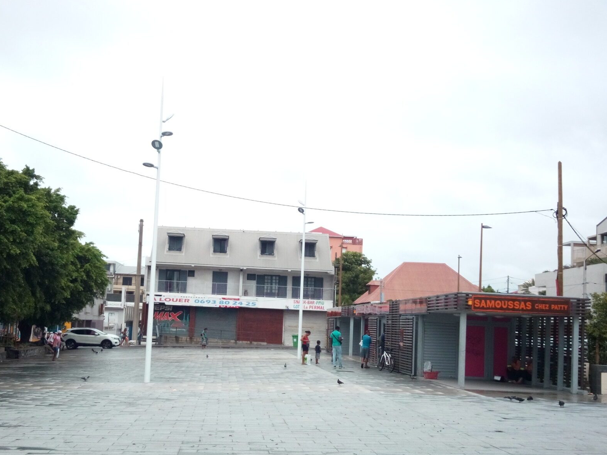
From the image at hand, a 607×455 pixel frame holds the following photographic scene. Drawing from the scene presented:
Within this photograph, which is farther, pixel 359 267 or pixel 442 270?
pixel 359 267

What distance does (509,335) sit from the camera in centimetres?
2879

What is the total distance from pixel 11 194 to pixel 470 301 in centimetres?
1778

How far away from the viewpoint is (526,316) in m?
25.5

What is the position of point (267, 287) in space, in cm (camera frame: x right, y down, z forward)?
(-315, 524, 6302)

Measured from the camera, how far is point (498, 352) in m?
29.1

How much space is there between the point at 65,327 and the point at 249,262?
16944 mm

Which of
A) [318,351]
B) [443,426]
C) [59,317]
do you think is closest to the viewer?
[443,426]

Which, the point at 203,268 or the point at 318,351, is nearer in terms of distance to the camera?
the point at 318,351

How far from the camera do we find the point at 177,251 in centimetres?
6272

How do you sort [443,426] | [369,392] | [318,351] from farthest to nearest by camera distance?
[318,351], [369,392], [443,426]

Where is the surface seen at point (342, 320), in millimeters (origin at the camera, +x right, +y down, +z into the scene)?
(2709, 6615, 51842)

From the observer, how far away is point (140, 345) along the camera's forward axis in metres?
56.1

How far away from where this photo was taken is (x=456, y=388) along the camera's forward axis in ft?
80.0

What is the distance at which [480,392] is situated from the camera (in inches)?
917

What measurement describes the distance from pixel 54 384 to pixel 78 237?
24.5m

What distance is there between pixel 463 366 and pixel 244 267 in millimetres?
39007

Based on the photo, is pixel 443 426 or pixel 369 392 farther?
pixel 369 392

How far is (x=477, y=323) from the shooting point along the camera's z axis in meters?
28.8

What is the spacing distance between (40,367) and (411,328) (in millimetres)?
16062

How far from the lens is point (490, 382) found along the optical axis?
1108 inches

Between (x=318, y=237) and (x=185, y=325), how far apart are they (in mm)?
14141

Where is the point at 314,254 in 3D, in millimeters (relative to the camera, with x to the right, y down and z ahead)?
(907, 2396, 63836)
